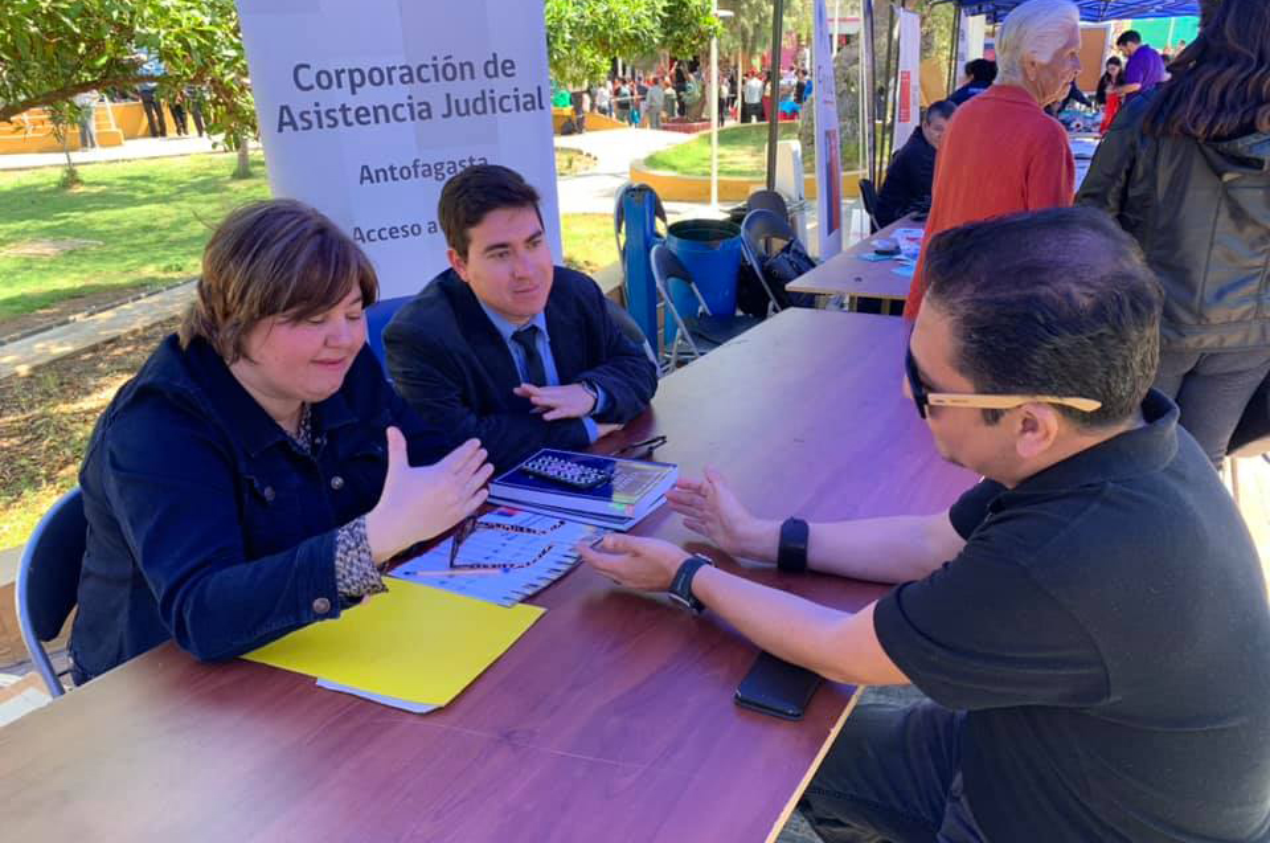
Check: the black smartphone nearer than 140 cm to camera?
yes
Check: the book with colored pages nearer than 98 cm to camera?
no
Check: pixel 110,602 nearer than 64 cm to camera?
no
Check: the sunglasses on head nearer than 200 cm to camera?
yes
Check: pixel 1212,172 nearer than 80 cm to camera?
no
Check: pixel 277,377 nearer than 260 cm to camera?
yes
